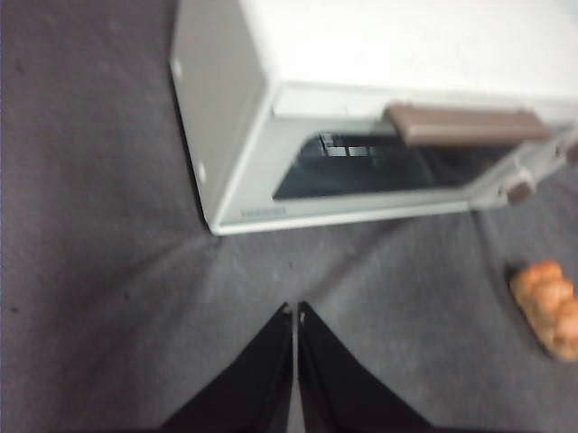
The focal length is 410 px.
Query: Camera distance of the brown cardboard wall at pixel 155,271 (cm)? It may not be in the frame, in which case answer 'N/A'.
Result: N/A
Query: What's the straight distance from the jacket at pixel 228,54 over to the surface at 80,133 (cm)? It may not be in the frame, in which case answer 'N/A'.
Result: N/A
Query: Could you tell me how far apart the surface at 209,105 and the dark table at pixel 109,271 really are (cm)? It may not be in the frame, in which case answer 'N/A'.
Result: 15.3 centimeters
